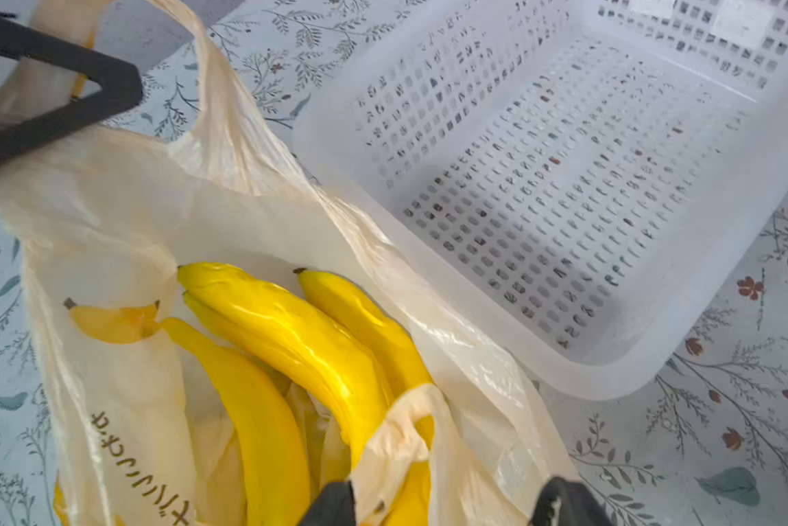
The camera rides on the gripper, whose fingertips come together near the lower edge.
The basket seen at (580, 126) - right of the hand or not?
yep
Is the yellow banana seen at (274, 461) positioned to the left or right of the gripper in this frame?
left
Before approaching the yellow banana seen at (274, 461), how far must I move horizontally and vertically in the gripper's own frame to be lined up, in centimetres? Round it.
10 centimetres to the left, then 13 centimetres down
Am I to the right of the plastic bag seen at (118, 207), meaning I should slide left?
yep
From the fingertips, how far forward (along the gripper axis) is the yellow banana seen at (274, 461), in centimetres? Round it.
12 centimetres
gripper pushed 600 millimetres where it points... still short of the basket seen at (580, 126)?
nope
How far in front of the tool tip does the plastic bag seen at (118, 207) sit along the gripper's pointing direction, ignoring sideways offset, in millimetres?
138 millimetres
